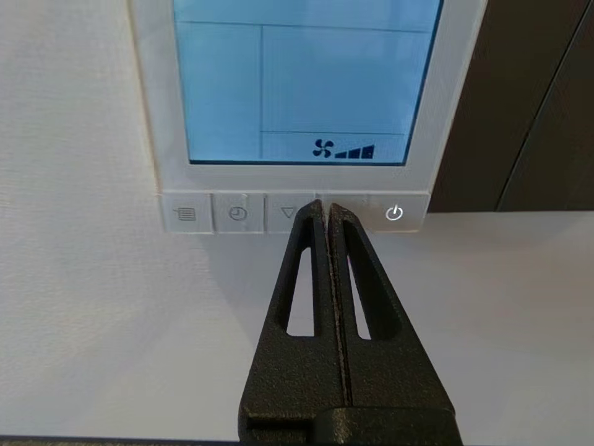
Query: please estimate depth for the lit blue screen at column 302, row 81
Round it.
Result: 0.10 m
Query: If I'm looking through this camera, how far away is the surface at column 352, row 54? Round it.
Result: 0.10 m
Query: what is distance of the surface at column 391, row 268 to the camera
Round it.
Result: 0.17 m
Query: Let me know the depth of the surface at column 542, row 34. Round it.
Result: 0.11 m
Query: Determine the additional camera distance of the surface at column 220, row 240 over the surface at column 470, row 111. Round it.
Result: 0.03 m
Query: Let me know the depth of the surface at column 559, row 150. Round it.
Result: 0.13 m
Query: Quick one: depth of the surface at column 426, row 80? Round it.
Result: 0.10 m
